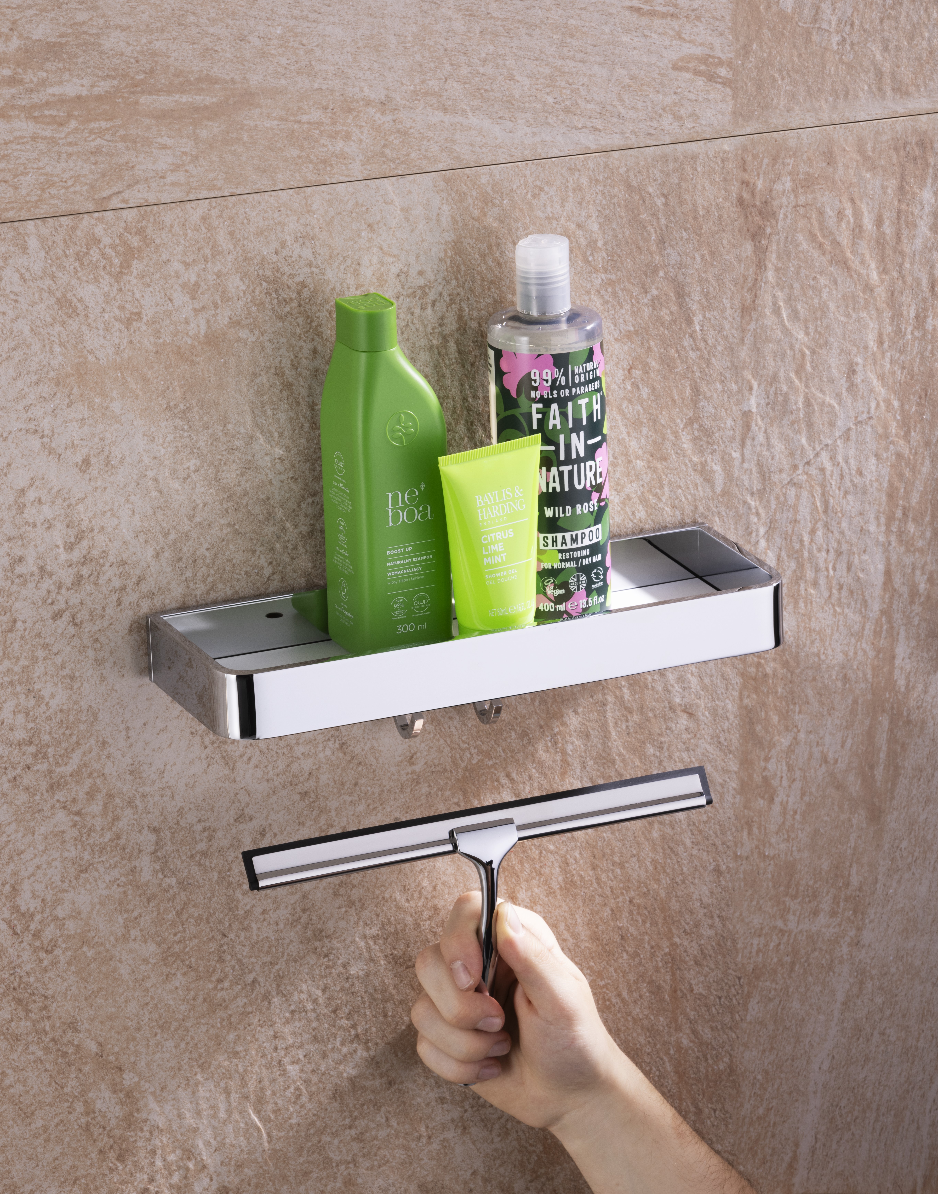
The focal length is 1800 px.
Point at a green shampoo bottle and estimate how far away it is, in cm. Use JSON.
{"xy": [381, 487], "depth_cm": 93.5}
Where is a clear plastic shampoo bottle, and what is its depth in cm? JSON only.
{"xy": [564, 424], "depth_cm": 95.7}
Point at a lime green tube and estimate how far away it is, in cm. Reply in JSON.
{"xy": [492, 533], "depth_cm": 93.3}
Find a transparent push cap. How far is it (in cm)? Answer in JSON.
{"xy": [543, 275], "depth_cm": 94.9}
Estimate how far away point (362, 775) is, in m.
1.068
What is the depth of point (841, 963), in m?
1.237
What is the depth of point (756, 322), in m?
1.081
